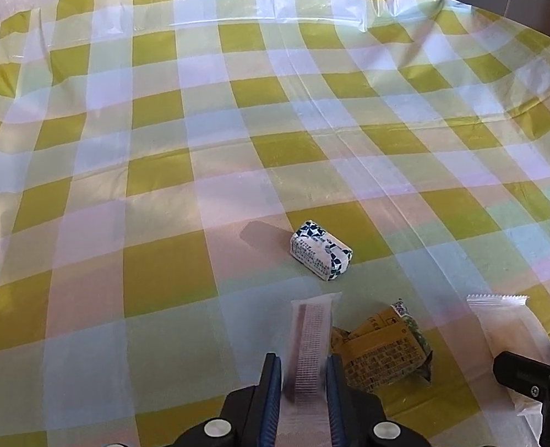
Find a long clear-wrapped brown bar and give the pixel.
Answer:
[311, 349]

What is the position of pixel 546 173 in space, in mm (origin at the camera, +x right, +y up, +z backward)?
(315, 76, -306)

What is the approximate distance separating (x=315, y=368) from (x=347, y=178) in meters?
0.18

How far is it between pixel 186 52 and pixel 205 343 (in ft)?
1.20

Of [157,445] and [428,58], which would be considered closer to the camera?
[157,445]

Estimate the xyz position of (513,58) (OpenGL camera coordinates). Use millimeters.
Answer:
(342, 270, -374)

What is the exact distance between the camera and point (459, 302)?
18.6 centimetres

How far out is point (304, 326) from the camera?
14.2 centimetres

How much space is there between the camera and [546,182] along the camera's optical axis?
0.973ft

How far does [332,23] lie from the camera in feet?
1.46

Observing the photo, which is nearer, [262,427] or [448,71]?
[262,427]

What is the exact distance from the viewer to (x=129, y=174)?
273 mm

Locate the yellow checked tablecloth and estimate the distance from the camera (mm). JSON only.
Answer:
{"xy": [94, 223], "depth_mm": 232}

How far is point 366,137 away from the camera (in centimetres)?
32.2

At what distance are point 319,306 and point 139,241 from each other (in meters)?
0.13

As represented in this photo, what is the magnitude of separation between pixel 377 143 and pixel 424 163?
49 millimetres

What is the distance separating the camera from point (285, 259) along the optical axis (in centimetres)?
20.8

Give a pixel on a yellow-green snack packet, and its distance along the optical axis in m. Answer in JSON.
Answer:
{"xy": [381, 355], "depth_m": 0.139}

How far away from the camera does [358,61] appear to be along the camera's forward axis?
421 mm

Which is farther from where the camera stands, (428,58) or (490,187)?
(428,58)

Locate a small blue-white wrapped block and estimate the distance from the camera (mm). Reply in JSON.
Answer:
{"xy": [320, 250], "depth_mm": 196}
